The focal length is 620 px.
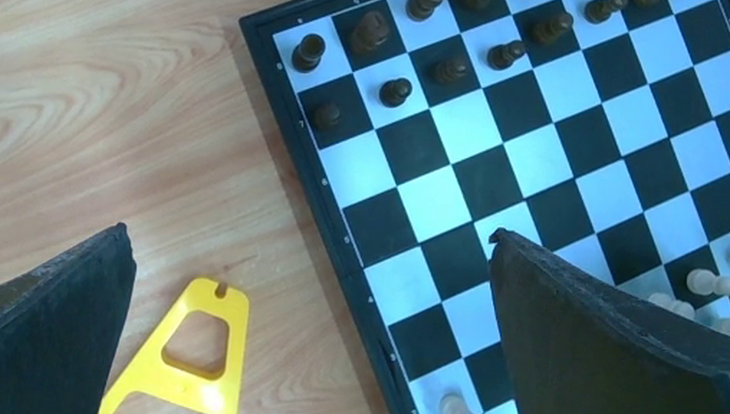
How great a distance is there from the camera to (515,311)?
0.135m

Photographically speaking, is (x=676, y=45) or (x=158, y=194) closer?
(x=158, y=194)

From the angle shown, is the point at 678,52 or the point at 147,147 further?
the point at 678,52

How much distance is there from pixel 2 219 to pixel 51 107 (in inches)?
2.70

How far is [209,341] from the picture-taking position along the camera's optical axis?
358 millimetres

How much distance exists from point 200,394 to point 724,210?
1.129 ft

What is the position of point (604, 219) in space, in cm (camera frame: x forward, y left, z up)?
(39.5, -14.6, -0.7)

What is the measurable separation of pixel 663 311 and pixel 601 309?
0.011 meters

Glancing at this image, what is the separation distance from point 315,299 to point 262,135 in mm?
103

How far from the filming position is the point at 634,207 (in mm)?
400

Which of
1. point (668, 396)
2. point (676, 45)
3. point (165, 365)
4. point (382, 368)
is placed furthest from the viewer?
point (676, 45)

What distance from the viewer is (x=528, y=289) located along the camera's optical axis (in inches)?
5.00

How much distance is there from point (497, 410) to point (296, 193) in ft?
0.573

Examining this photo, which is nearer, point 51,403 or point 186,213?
point 51,403

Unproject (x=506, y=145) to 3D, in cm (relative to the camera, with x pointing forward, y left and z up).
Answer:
(38.0, -8.4, 3.7)

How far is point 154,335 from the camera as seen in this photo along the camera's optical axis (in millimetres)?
339

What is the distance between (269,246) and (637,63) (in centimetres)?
25.7

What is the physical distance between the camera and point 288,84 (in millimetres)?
349

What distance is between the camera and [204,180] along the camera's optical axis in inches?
14.14

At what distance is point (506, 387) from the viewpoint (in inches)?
15.01

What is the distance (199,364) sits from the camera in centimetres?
35.7

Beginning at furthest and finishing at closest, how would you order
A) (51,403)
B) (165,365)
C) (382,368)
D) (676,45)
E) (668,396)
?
1. (676,45)
2. (382,368)
3. (165,365)
4. (51,403)
5. (668,396)

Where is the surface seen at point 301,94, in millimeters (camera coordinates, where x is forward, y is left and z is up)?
(351, 37, 65)
